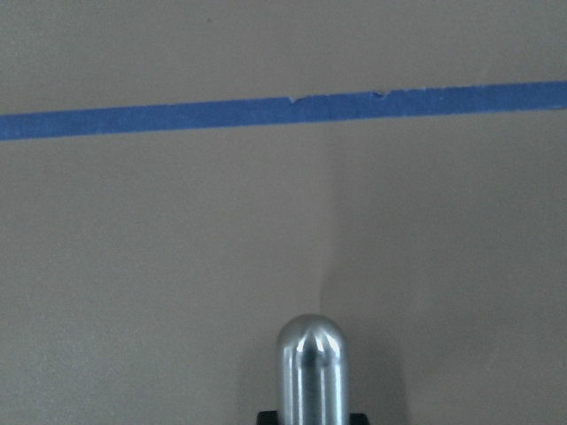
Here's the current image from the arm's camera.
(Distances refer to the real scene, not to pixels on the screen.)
[request] Checking: how far is the spot at pixel (141, 42) from the spot at pixel (448, 188)?
[reply] 0.129 m
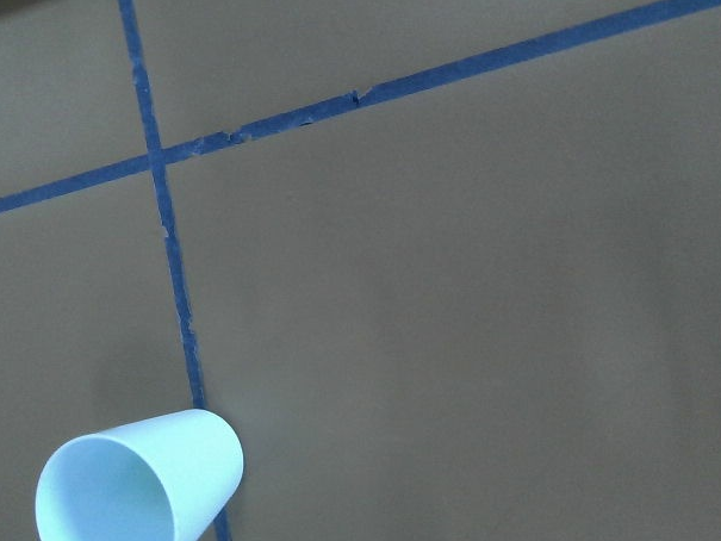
[request] Checking: how far is the spot at pixel (222, 200) from the spot at pixel (43, 113)?
[reply] 0.141 m
